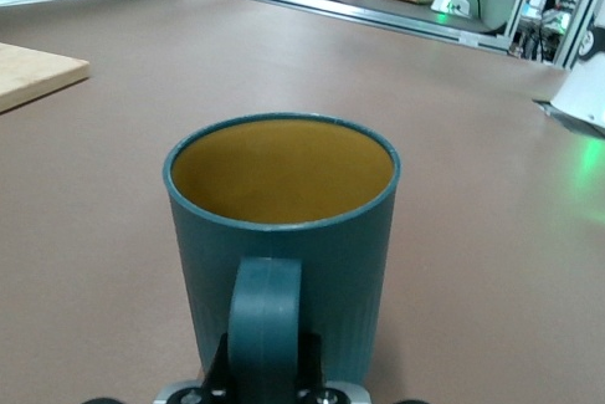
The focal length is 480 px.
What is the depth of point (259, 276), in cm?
12.5
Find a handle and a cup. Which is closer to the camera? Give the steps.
Handle: at (263, 310), depth ≈ 11.8 cm
Cup: at (283, 198), depth ≈ 19.9 cm
Depths: 11.8 < 19.9
Closer to the camera: handle
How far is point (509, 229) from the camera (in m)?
0.39
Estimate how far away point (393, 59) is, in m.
1.00
